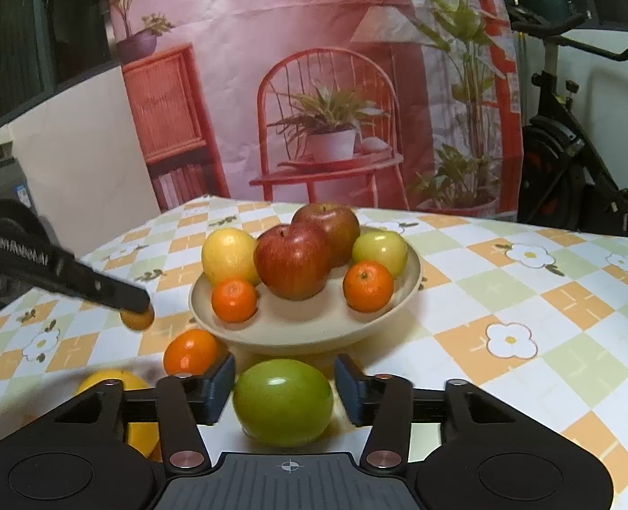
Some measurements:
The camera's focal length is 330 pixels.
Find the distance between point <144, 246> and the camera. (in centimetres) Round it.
48
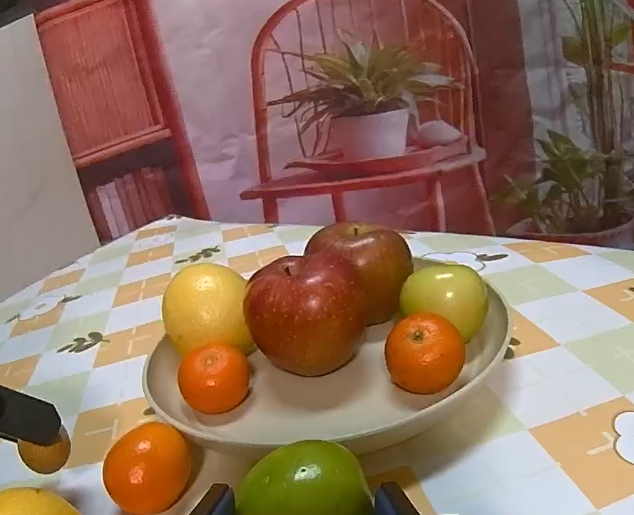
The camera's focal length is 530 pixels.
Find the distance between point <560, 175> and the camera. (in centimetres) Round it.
101
